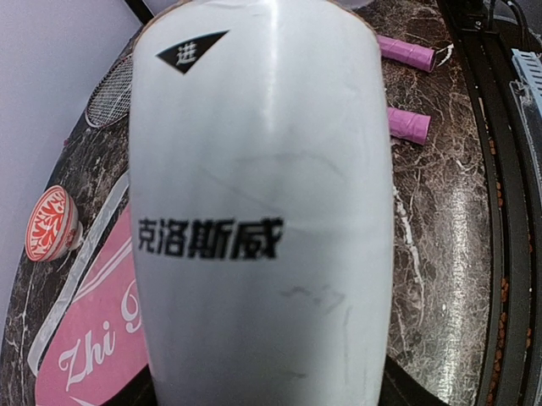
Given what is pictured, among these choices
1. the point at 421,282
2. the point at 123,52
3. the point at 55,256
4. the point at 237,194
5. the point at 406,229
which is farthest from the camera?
the point at 123,52

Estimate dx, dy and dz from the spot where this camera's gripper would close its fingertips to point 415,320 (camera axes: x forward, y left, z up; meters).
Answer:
(0.103, -0.117, -0.037)

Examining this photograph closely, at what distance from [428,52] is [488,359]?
0.311 metres

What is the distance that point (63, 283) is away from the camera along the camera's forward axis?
0.347m

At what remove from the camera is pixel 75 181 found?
434 mm

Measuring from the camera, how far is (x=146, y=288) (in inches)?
2.52

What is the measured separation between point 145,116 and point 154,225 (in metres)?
0.026

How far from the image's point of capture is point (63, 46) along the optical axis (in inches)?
19.34

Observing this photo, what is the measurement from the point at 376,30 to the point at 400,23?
0.042 meters

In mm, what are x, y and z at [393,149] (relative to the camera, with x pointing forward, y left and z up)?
(260, -126, 53)

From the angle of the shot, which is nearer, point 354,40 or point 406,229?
point 354,40

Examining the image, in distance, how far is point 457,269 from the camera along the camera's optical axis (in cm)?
19.7

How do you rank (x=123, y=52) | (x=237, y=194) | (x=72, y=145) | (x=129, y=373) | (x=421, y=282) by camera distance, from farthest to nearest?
(x=123, y=52), (x=72, y=145), (x=129, y=373), (x=421, y=282), (x=237, y=194)

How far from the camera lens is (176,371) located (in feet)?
0.197

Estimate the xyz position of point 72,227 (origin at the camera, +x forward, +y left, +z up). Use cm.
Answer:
(32.9, 25.5, -3.2)

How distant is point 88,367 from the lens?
26.9 cm

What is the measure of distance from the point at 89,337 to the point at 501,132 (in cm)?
51.6

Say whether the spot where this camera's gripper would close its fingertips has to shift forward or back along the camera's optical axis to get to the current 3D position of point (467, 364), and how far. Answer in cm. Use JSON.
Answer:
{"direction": "forward", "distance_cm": 7.1}

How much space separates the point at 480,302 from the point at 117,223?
0.383m

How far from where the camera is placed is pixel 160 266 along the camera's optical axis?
2.39 inches

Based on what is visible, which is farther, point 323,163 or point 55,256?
point 55,256

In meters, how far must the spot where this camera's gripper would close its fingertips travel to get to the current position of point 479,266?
0.201

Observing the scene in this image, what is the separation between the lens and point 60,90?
0.511 metres

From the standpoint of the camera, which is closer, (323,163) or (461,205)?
(323,163)

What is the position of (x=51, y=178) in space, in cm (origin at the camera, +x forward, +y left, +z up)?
(48.2, 43.3, 5.3)

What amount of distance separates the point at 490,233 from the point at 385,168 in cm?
21.4

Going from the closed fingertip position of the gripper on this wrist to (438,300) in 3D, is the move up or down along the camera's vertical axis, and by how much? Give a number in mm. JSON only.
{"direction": "down", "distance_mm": 23}
